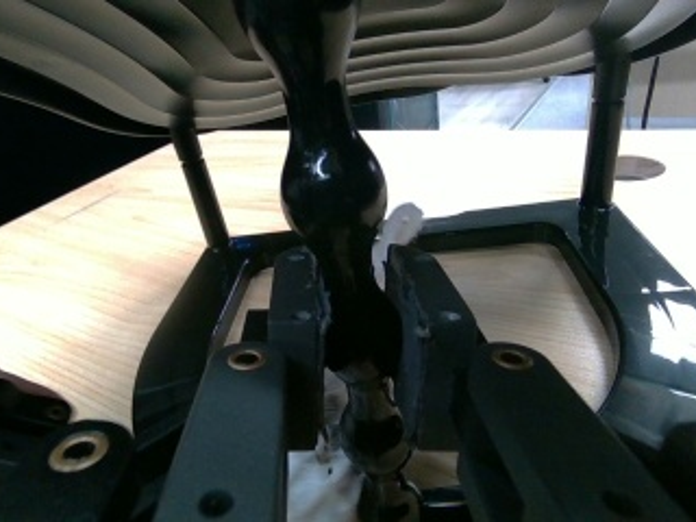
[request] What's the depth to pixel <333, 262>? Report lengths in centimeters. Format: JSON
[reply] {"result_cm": 8.6}
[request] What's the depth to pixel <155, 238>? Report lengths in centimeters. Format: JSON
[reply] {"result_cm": 39.4}
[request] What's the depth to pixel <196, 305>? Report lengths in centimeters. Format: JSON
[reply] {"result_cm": 26.2}
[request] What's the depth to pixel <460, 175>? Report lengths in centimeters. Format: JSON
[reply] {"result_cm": 40.6}
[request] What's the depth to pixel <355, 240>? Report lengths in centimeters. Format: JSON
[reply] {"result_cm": 8.4}
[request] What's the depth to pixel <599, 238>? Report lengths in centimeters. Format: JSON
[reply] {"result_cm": 27.6}
